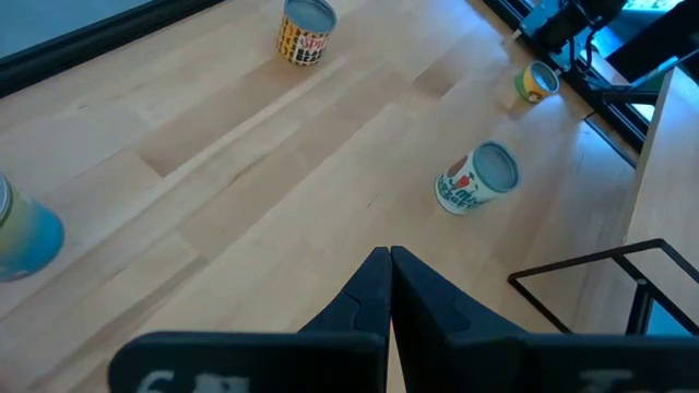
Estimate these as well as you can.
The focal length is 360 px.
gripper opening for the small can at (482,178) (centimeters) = 5.9
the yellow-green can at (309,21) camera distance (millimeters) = 417
